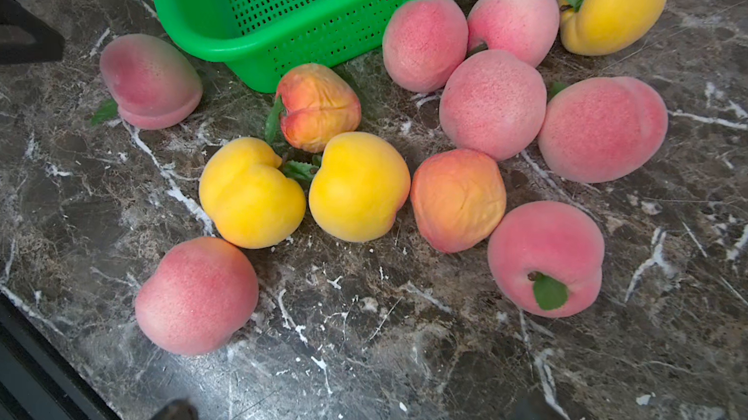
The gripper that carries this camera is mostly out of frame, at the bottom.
[request] Side of the green basket @ (267, 3) with respect to the end effector: left or right?
[reply] Left
[request] Side of the pink peach @ (601, 135) with respect to the end effector: left or right?
[reply] Right
[request] Would the pink peach @ (601, 135) remain out ahead of the end effector after it moves 0.29 metres forward?
[reply] No
[request] how far do I still have to push forward to be even with the green basket @ (267, 3)
In m, please.
[reply] About 0.376 metres
